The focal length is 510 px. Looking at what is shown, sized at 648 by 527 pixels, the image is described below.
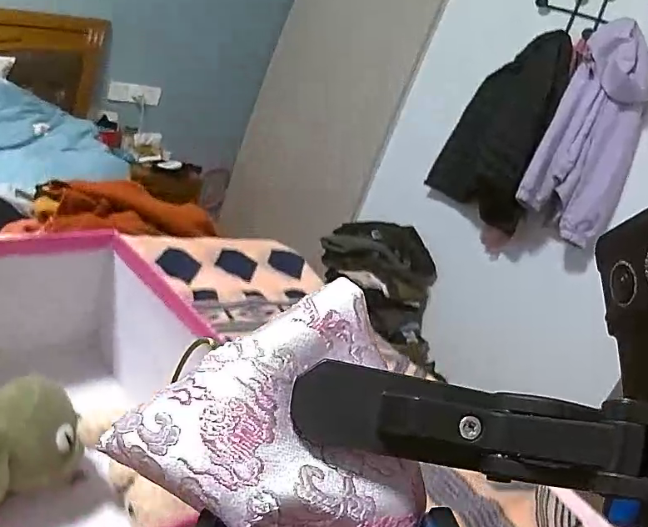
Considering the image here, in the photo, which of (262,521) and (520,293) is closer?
(262,521)

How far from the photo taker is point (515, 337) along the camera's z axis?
1.524 metres

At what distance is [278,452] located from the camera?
100 mm

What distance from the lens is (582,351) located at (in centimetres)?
136.6

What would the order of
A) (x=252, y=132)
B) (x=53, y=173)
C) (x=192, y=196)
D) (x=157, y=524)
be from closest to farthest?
(x=157, y=524)
(x=53, y=173)
(x=192, y=196)
(x=252, y=132)

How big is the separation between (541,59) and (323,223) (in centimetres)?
109.3

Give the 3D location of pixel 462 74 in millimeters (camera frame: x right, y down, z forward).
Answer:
(473, -688, 1689)

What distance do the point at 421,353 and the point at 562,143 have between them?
83.4 centimetres

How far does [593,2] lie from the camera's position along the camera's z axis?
1.347 meters

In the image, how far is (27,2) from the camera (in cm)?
161.6

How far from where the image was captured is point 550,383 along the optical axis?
4.681 ft

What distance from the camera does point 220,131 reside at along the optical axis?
97.32 inches

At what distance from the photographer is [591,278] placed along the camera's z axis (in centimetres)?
136.0

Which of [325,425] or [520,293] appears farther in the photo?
[520,293]

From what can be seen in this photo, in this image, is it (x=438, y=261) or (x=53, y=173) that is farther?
(x=438, y=261)

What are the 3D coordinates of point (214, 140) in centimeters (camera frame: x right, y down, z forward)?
(-53.4, -62.9, 247.8)

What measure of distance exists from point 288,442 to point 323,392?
0.014 metres

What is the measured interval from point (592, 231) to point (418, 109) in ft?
2.605

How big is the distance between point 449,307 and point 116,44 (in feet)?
5.677

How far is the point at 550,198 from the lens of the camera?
1.393 m

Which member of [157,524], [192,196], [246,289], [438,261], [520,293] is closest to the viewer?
[157,524]

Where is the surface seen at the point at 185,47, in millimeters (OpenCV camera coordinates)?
(-615, -1015, 2151)

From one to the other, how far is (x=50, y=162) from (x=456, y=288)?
1299 mm
